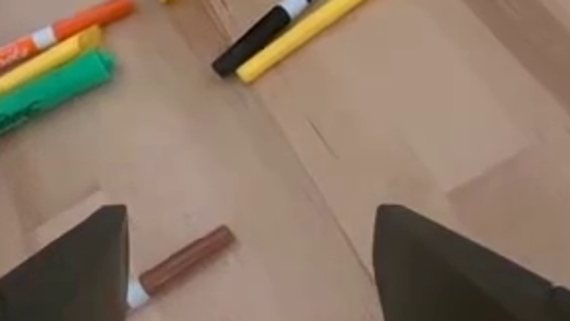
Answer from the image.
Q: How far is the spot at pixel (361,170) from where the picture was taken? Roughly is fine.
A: 12in.
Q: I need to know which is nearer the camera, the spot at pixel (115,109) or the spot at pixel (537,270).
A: The spot at pixel (537,270).
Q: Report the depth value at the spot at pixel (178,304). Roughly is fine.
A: 11in.
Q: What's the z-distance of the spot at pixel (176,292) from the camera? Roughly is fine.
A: 12in.
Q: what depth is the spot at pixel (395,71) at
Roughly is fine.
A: 13in.
